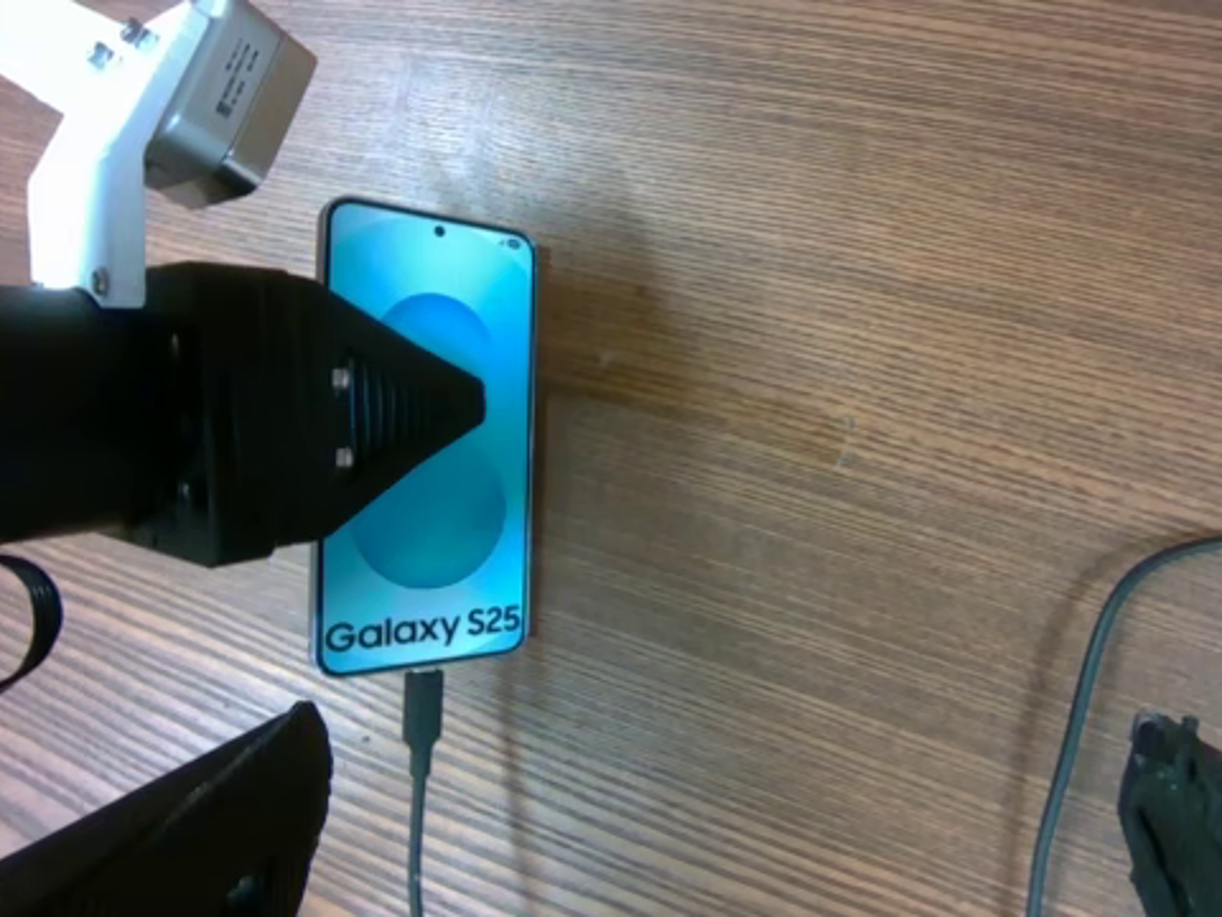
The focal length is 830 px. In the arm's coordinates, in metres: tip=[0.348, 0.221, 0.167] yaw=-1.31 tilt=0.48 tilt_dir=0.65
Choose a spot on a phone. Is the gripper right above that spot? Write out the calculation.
Phone: at (421, 571)
Spot straight below the gripper: (834, 570)
Offset right in the picture ≈ -0.128 m
Offset up in the picture ≈ -0.001 m
Picture right, in the arm's axes = (cos(yaw), sin(yaw)) = (cos(-1.31), sin(-1.31)) = (0.258, -0.966)
Picture up, in the arm's axes = (-sin(yaw), cos(yaw)) = (0.966, 0.258)
Move = offset right × picture right + offset up × picture up = -0.128 × (0.258, -0.966) + (-0.001) × (0.966, 0.258) = (-0.034, 0.123) m
Target = tip + move = (0.348, 0.221) + (-0.034, 0.123) = (0.314, 0.344) m
Distance to move = √((-0.034)² + 0.123²) = 0.128 m
Lined up (within 0.02 m)? 0.128 ≥ 0.02, so no
